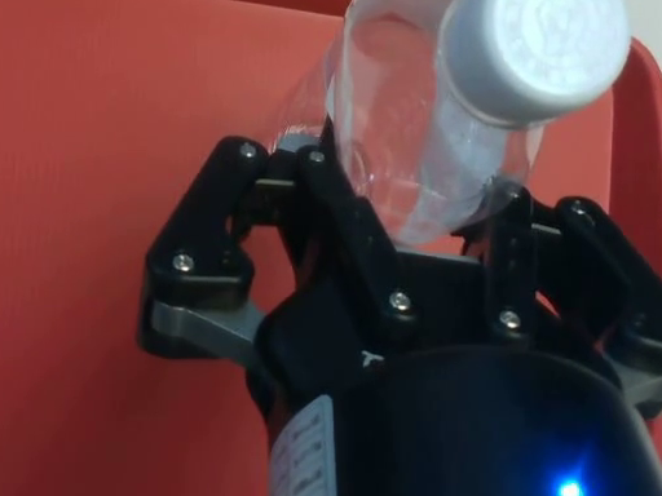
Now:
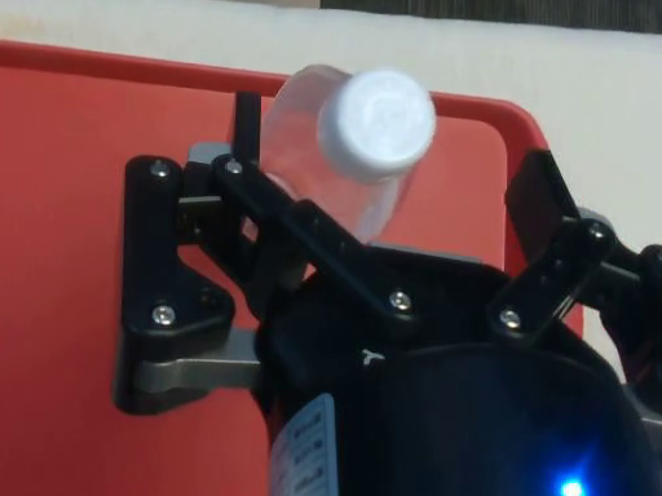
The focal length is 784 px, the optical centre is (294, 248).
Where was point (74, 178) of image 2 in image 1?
[90, 108]
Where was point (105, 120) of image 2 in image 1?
[130, 38]
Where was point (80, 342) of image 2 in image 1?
[91, 310]
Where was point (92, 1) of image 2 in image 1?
out of view
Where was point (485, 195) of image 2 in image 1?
[589, 152]
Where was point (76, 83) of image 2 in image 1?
out of view
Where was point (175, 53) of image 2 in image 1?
out of view
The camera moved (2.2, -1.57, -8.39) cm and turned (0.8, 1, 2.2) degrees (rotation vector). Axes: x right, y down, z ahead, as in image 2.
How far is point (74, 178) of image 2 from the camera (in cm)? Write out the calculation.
In image 1: (90, 108)
Lens distortion: small
With the camera's turn undone = (90, 108) rotated by (-0.8, -1, -2.2) degrees = (71, 127)
Parallax in y = 127 - 178 = -51 px
Pixels from centre = 127 - 248 = -121 px
Depth = (focal length * move down - pixels from centre * move ahead) / parallax = (784 * (-1.57) - (-121) * (-8.39)) / (-51) = (-1230.88 - 1015.19) / (-51) = -2246.07 / (-51) = 44.0 cm
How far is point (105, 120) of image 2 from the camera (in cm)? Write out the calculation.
In image 1: (130, 38)
Lens distortion: small
With the camera's turn undone = (130, 38) rotated by (-0.8, -1, -2.2) degrees = (109, 56)
Parallax in y = 56 - 120 = -64 px
Pixels from centre = 56 - 248 = -192 px
Depth = (focal length * move down - pixels from centre * move ahead) / parallax = (784 * (-1.57) - (-192) * (-8.39)) / (-64) = (-1230.88 - 1610.88) / (-64) = -2841.76 / (-64) = 44.4 cm
